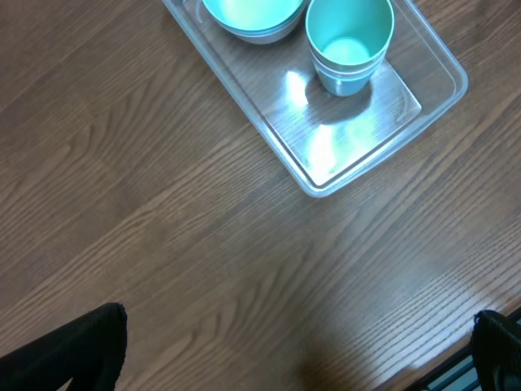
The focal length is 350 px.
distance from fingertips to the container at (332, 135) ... 34.9 cm
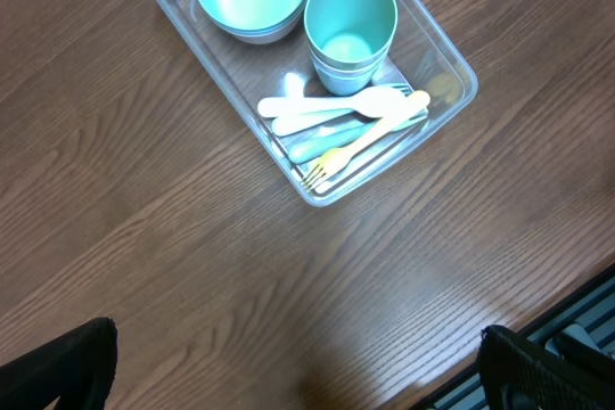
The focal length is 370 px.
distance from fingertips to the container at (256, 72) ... 38.5 cm
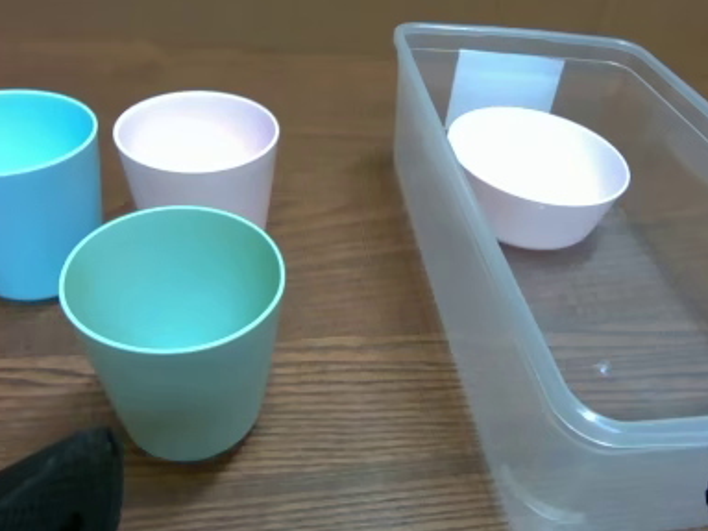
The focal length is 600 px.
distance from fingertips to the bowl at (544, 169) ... 36.3 cm
